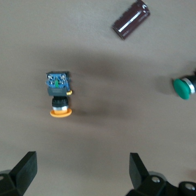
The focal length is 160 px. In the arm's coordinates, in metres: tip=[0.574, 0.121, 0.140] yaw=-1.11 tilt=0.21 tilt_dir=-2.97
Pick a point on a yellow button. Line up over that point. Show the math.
Yellow button: pixel (60, 96)
Spot straight below the gripper: (93, 106)
Error right in the image ≈ -0.054 m
Error up in the image ≈ 0.029 m
Image right, in the arm's axes = (cos(yaw), sin(yaw)) = (cos(-1.11), sin(-1.11)) = (0.445, -0.896)
Image up, in the arm's axes = (-sin(yaw), cos(yaw)) = (0.896, 0.445)
Move = error right × image right + error up × image up = -0.054 × (0.445, -0.896) + 0.029 × (0.896, 0.445) = (0.002, 0.061) m
Target = tip + move = (0.574, 0.121) + (0.002, 0.061) = (0.576, 0.182) m
Length of the move = √(0.002² + 0.061²) = 0.061 m
Lined up before the move (within 0.02 m)? 0.061 ≥ 0.02, so no
